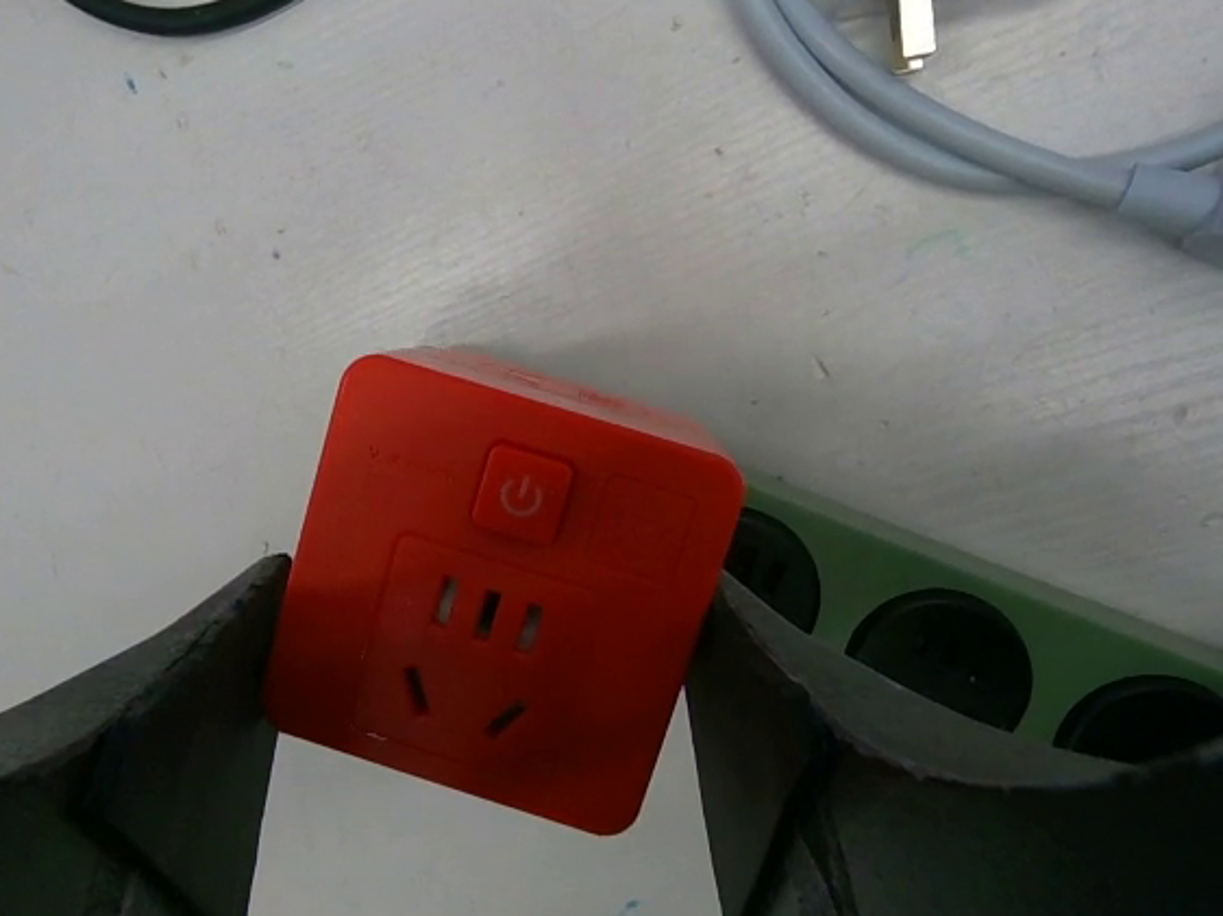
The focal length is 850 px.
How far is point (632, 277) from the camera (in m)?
0.210
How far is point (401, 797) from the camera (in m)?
0.247
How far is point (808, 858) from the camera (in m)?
0.079
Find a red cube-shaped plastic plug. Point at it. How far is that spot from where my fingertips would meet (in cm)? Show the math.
Where the fingertips would meet: pixel (493, 571), depth ≈ 14.8 cm
Red cube-shaped plastic plug: pixel (505, 588), depth ≈ 11.7 cm
Ahead = object depth - fingertip depth = 11.7 - 14.8 = -3.1 cm
Right of the fingertips ≈ 0.3 cm
Down from the fingertips ≈ -0.3 cm
Distance = √(ahead² + right² + down²) = √((-3.1)² + 0.3² + (-0.3)²) = 3.1 cm
